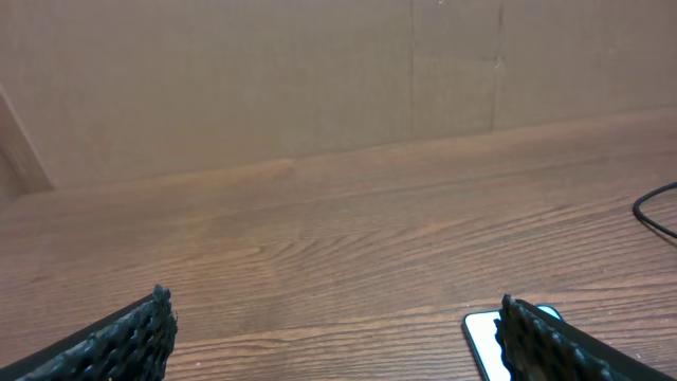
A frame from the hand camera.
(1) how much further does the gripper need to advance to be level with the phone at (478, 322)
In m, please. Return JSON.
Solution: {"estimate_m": 0.130}
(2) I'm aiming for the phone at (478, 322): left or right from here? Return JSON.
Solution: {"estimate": "right"}
